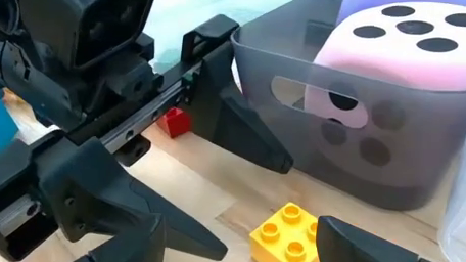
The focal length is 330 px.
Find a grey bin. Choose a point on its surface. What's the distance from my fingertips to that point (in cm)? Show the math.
Where the fingertips would meet: at (242, 227), depth ≈ 10.9 cm
Grey bin: at (374, 160), depth ≈ 17.3 cm
Ahead = object depth − fingertip depth = 17.3 − 10.9 = 6.4 cm
Right of the fingertips ≈ 7.5 cm
Down from the fingertips ≈ -2.4 cm
Total distance = √(ahead² + right² + down²) = √(6.4² + 7.5² + (-2.4)²) = 10.1 cm
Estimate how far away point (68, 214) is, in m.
0.147
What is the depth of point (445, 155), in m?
0.158
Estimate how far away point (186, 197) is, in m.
0.223
